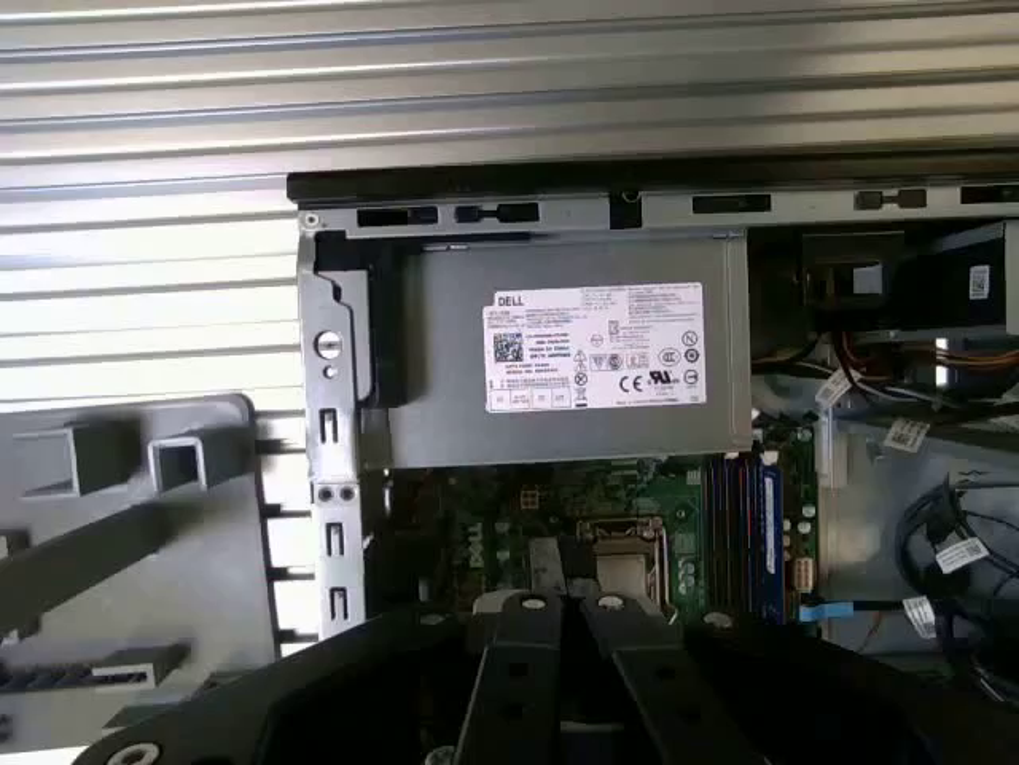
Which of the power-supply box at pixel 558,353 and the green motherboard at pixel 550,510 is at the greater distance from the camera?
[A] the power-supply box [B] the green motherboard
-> B
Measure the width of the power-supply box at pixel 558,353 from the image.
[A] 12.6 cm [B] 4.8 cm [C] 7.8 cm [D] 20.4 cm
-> C
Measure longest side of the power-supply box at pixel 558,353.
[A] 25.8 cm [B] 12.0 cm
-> B
